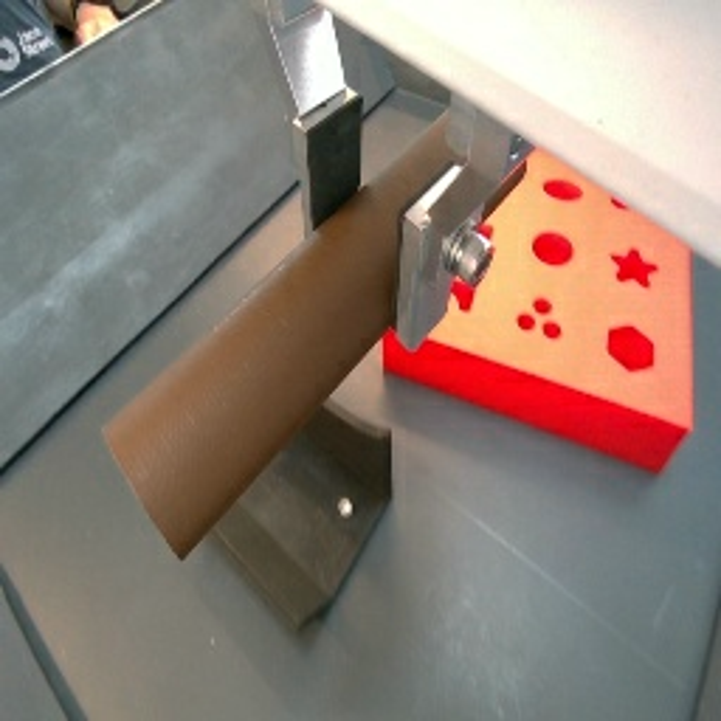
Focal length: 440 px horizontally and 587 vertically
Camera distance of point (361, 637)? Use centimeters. 30.0 cm
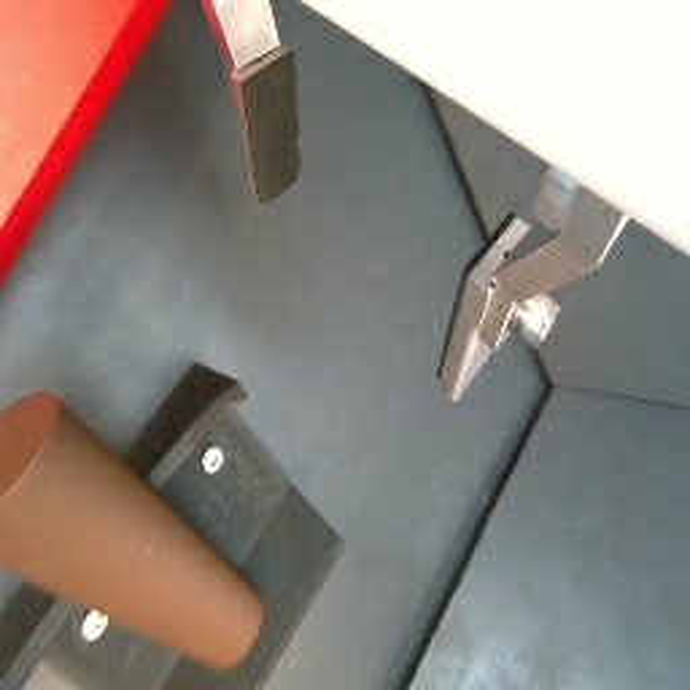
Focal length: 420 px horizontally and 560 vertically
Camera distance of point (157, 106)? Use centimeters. 21.0 cm
